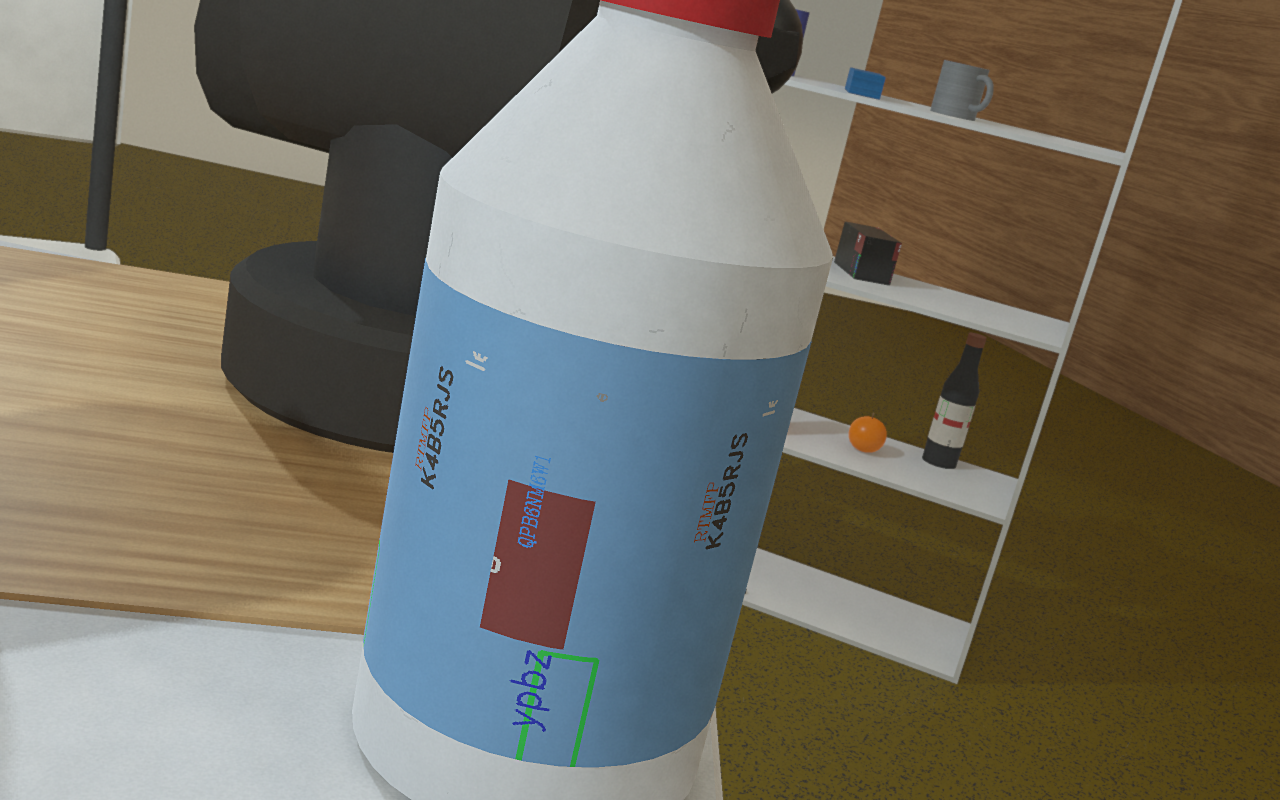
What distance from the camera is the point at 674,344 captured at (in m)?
0.19

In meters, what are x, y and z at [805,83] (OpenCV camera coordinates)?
(0.255, -0.488, 1.965)

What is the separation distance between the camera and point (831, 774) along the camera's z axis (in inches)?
68.82

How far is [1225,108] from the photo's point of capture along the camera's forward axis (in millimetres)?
3877

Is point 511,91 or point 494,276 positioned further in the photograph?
point 511,91

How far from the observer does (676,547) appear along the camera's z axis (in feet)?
0.66

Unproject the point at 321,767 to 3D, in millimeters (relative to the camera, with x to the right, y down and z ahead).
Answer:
(-56, 64, 222)

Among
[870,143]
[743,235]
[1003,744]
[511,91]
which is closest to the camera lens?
[743,235]

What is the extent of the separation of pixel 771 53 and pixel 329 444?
0.39 metres

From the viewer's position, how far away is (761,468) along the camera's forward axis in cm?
20.8

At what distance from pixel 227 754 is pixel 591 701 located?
2.60 inches

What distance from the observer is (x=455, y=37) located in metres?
0.33

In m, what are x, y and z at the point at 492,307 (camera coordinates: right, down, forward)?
(-0.022, -0.014, 0.191)

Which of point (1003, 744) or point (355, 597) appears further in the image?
point (1003, 744)

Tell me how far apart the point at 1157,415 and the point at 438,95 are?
4.07 meters

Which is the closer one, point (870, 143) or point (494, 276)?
point (494, 276)

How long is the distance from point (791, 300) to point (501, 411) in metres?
0.05

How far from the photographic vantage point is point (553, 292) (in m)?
0.19

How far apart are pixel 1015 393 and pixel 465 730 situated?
13.125 ft

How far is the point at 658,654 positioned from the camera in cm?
20.7

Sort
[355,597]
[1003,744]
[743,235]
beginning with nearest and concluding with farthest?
[743,235] < [355,597] < [1003,744]

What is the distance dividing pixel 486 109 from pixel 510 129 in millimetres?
144

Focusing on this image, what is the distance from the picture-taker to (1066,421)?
150.59 inches
